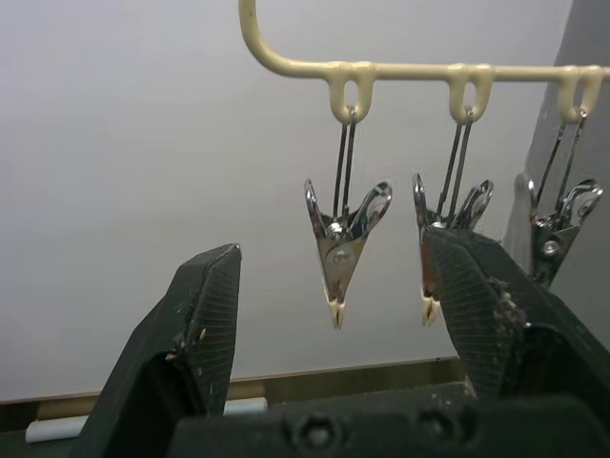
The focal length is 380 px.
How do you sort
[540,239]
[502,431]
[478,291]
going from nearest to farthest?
[502,431]
[478,291]
[540,239]

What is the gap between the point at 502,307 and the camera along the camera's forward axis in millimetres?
67

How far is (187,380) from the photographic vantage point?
6.6 cm

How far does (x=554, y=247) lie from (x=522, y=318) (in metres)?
0.17

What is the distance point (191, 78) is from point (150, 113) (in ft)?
0.29

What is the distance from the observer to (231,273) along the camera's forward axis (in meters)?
0.10

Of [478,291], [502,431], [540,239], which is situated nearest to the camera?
[502,431]

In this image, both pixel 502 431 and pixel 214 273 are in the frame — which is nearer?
pixel 502 431

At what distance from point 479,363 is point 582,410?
2.5 cm

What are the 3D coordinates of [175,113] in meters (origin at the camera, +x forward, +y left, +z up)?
(0.615, 0.223, 0.187)

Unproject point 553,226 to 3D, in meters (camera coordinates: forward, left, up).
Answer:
(0.198, -0.128, 0.000)

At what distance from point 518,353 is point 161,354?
0.06 meters

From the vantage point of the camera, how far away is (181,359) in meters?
0.06

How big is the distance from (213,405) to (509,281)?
62mm

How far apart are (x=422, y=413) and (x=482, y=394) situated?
0.03m

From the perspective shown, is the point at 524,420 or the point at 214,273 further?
the point at 214,273

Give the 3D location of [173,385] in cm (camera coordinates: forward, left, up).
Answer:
(6.6, 2.4, -2.8)

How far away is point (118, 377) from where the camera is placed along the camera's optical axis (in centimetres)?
6.1

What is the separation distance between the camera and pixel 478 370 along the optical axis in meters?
0.08

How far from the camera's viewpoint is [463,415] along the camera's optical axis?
0.168 ft

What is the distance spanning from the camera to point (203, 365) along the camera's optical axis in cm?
7.1

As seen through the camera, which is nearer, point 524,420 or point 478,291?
point 524,420

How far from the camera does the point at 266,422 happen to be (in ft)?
0.17
